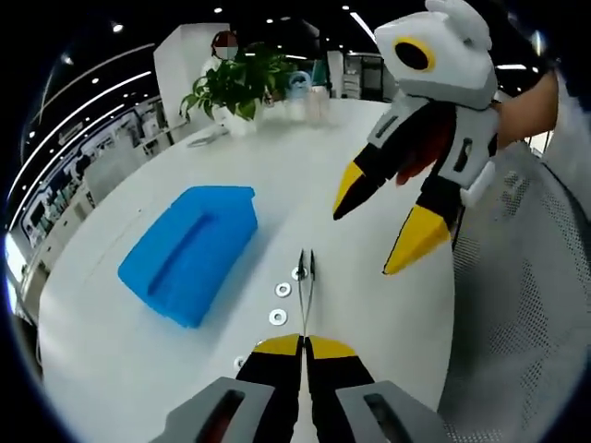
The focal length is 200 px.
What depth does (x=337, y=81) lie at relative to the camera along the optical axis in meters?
3.847

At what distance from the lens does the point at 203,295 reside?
0.543 ft

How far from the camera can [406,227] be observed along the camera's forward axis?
0.105m

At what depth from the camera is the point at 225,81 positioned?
0.416 m

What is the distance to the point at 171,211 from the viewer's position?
220 mm

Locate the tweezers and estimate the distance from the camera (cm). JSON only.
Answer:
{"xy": [312, 269], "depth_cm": 20.1}

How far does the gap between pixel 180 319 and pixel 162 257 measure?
0.114 m

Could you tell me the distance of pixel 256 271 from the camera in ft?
0.680

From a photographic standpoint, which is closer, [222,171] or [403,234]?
[403,234]

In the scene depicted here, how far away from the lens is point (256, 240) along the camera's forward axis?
239 mm

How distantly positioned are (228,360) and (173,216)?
20.0cm

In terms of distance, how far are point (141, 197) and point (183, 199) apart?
316mm

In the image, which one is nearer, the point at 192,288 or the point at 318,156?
the point at 192,288

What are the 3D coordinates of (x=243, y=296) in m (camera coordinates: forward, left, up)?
(0.187, 0.065, -0.059)

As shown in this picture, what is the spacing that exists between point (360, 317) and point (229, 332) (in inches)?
4.88

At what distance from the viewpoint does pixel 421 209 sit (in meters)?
0.099

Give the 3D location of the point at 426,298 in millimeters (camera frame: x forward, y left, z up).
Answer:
(165, -121, -60)

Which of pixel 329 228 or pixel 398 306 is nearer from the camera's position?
pixel 398 306
